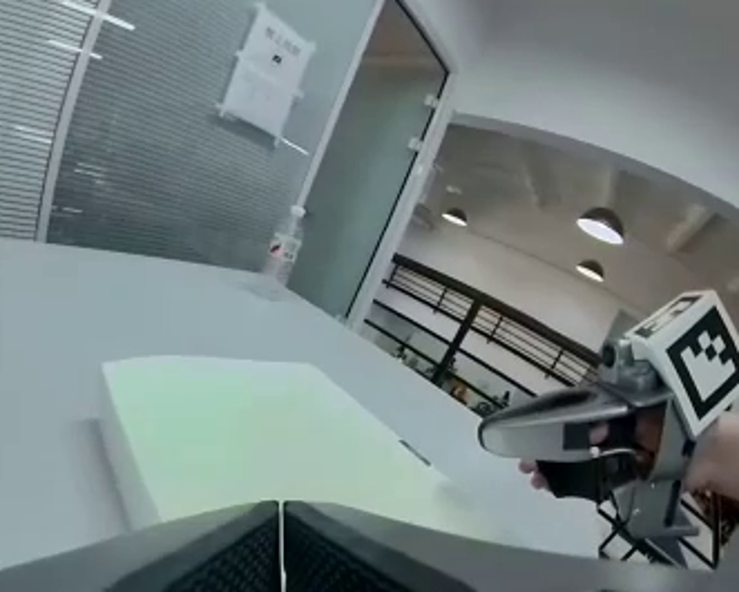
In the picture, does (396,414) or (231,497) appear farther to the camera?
(396,414)

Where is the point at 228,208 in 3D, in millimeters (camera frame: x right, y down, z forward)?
(-595, -395, 1368)

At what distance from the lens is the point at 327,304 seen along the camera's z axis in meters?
2.50

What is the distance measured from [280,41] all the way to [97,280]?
1.30 meters

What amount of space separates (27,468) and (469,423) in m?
0.63

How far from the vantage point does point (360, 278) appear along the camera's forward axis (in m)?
2.50

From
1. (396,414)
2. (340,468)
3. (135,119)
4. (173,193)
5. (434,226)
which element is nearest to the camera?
(340,468)

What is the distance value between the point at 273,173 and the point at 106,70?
816mm

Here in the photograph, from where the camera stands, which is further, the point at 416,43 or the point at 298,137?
the point at 416,43

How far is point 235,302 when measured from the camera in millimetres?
651

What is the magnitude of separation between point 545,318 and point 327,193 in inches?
158.72

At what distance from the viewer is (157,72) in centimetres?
91.2

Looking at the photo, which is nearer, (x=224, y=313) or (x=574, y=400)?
(x=574, y=400)

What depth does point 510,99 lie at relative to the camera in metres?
2.27

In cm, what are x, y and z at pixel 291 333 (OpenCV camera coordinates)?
(-14.7, 7.2, 62.5)

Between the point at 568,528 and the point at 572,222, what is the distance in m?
4.64

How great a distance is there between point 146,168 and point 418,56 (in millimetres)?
1932

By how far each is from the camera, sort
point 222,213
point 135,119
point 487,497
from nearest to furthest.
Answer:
point 487,497, point 135,119, point 222,213

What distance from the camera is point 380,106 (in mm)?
2101

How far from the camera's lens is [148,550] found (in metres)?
0.05

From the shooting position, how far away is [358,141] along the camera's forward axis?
6.952 feet

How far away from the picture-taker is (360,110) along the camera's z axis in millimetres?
2003

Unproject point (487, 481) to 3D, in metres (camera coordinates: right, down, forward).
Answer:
(0.173, 0.247, 0.427)
